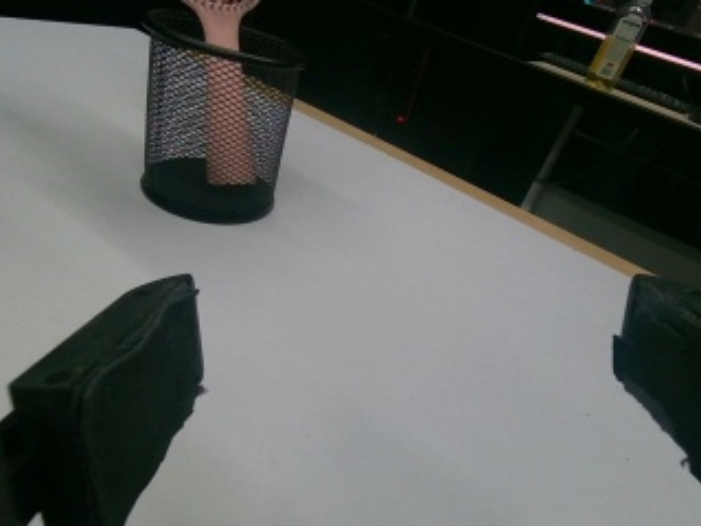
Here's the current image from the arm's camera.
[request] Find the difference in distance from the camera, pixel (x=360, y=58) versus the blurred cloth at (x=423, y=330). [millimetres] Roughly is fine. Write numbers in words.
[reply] no blurred cloth in this image
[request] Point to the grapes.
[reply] not in view
